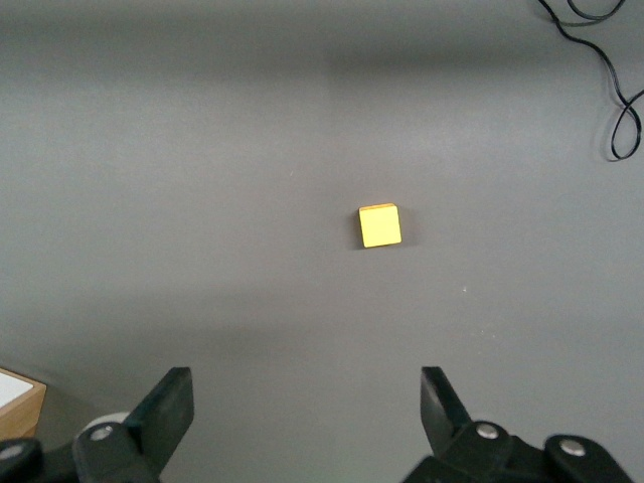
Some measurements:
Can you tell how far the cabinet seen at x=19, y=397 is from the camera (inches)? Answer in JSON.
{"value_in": 23.9}

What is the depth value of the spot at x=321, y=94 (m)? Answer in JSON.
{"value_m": 0.548}

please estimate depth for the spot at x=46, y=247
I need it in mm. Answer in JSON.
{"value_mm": 612}

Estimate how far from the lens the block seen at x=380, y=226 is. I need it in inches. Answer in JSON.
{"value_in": 20.6}

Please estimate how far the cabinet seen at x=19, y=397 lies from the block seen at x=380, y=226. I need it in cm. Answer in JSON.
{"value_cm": 62.0}

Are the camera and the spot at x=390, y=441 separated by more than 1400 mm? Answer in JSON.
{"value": false}

